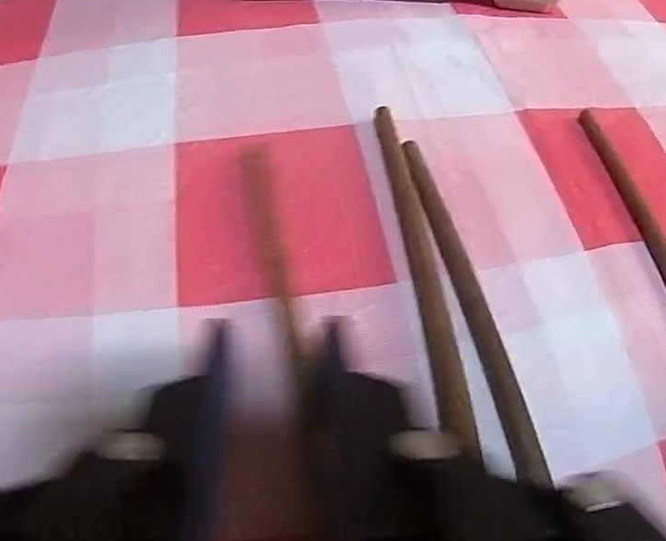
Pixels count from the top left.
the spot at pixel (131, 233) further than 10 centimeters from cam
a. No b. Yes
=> b
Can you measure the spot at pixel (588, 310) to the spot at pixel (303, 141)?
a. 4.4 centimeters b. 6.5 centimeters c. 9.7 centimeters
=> c
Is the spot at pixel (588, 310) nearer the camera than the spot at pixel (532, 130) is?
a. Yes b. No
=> a
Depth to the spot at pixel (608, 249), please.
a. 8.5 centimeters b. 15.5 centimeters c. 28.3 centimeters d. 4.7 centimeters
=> b
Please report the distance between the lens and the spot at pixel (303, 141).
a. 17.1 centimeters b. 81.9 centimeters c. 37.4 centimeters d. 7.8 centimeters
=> a
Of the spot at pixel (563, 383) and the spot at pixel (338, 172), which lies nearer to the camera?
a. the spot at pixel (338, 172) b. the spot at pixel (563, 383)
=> b
